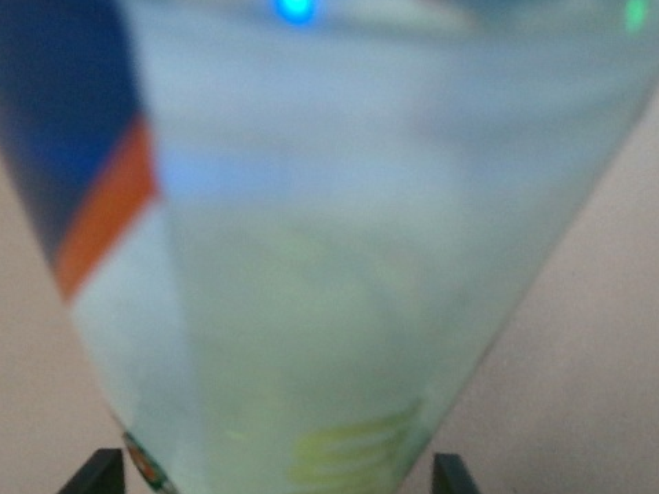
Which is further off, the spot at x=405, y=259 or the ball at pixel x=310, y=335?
the spot at x=405, y=259

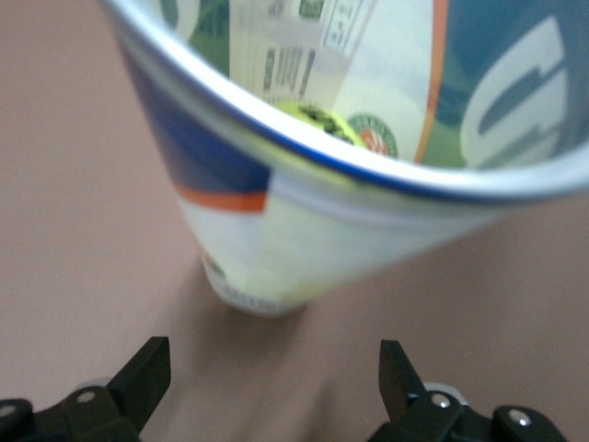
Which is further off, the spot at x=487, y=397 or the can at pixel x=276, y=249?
the spot at x=487, y=397

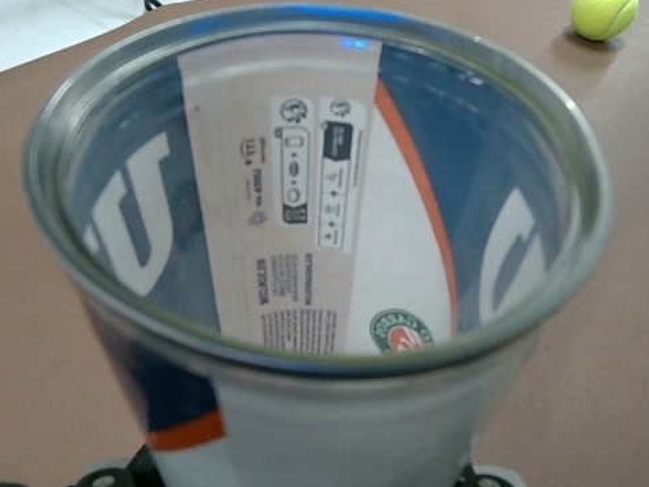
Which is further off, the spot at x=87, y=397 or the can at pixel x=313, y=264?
the spot at x=87, y=397

